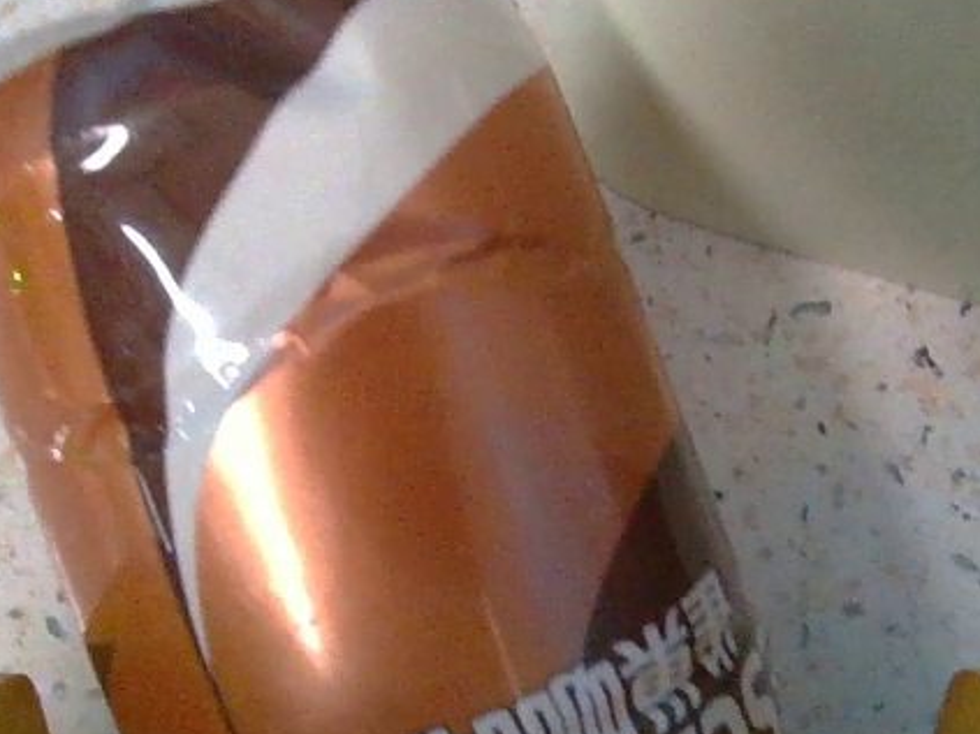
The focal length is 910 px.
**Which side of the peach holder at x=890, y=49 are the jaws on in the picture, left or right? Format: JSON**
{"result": "left"}

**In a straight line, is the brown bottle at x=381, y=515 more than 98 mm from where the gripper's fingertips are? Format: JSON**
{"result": false}

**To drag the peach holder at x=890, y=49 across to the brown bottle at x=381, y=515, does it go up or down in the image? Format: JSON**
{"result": "down"}

